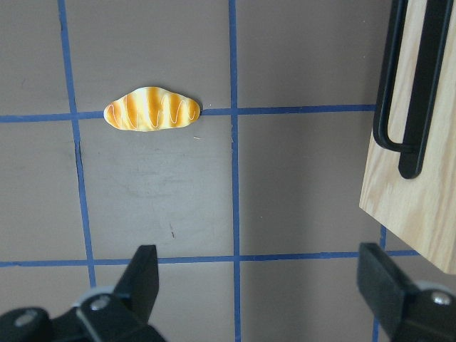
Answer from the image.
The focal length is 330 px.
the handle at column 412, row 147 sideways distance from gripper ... Right: 5.5 inches.
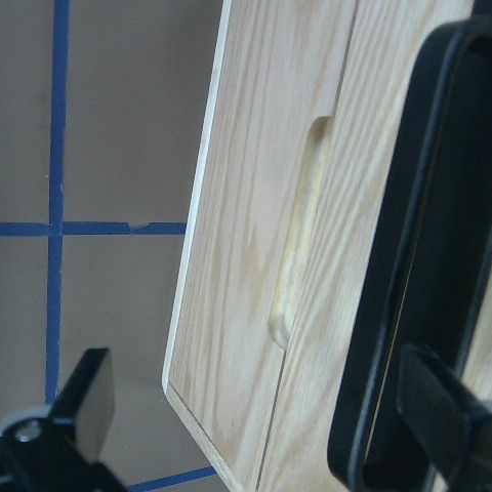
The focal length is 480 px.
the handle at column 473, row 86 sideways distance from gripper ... Right: 2.7 inches.
